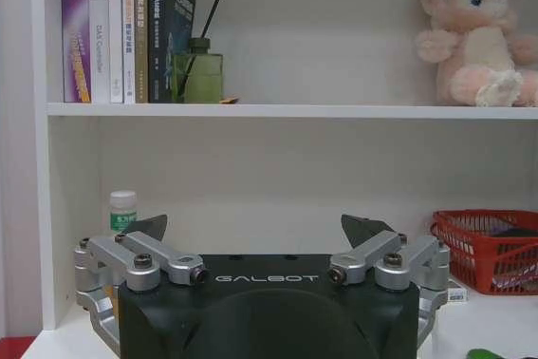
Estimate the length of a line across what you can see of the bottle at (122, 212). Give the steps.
Physical size ≈ 3.9 cm
Endpoints: (110, 212), (136, 212)
Size in pixels = 136 - 110 = 26 px
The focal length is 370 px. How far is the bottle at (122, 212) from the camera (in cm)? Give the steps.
Distance = focal length * physical size / size in pixels = 370 * 3.9 / 26 = 55.5 cm
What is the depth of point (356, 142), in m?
0.81
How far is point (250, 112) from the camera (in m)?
0.55
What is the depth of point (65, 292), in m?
0.61
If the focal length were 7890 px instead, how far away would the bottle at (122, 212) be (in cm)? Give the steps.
Distance = focal length * physical size / size in pixels = 7890 * 3.9 / 26 = 1183.5 cm
